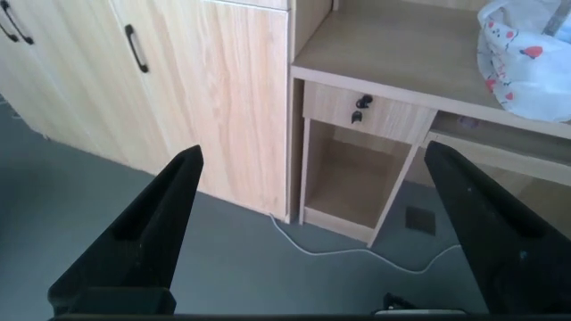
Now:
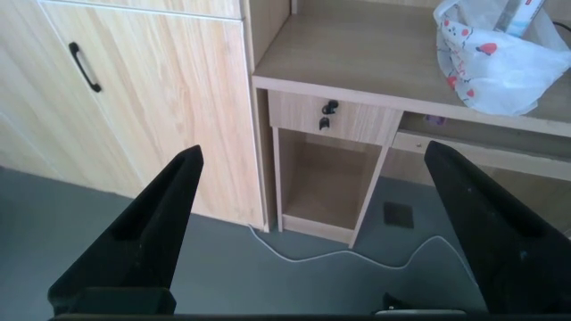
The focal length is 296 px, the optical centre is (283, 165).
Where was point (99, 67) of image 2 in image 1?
[149, 49]
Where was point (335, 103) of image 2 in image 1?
[370, 98]
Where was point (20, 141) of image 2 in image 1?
[69, 115]
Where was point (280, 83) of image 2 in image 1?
[318, 74]
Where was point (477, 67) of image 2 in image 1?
[519, 70]
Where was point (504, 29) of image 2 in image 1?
[552, 34]
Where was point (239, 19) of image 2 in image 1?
[285, 9]
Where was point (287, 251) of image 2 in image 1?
[306, 244]
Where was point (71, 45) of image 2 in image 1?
[127, 27]
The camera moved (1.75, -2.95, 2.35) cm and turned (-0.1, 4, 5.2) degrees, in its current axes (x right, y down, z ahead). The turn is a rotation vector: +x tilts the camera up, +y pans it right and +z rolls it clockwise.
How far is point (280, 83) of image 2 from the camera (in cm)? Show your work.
Same point in image 1: (318, 74)
Lens distortion: small
With the camera's turn undone = (318, 74) rotated by (0.1, -4, -5.2) degrees = (289, 72)
Parallax in y = 72 - 83 = -11 px
Pixels from centre = 72 - 165 = -93 px
Depth = (focal length * move down - pixels from centre * move ahead) / parallax = (296 * (-2.95) - (-93) * 2.35) / (-11) = (-873.2 - (-218.55)) / (-11) = -654.65 / (-11) = 59.5 cm
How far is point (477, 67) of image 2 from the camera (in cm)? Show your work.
Same point in image 1: (519, 70)
Lens distortion: small
With the camera's turn undone = (519, 70) rotated by (0.1, -4, -5.2) degrees = (478, 55)
Parallax in y = 55 - 67 = -12 px
Pixels from centre = 55 - 165 = -110 px
Depth = (focal length * move down - pixels from centre * move ahead) / parallax = (296 * (-2.95) - (-110) * 2.35) / (-12) = (-873.2 - (-258.5)) / (-12) = -614.7 / (-12) = 51.2 cm
